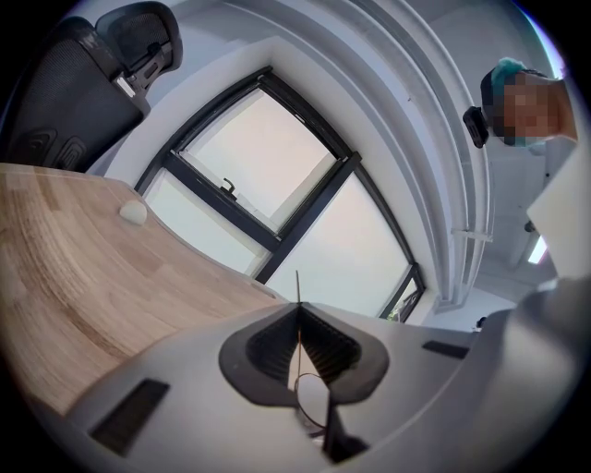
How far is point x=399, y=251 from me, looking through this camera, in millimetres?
1397 mm
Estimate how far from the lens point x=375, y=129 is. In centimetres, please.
62.1 cm
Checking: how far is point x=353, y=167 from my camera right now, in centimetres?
87.2 cm
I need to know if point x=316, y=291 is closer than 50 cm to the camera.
no
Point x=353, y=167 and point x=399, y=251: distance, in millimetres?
1161 mm
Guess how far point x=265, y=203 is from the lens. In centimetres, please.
81.2 cm
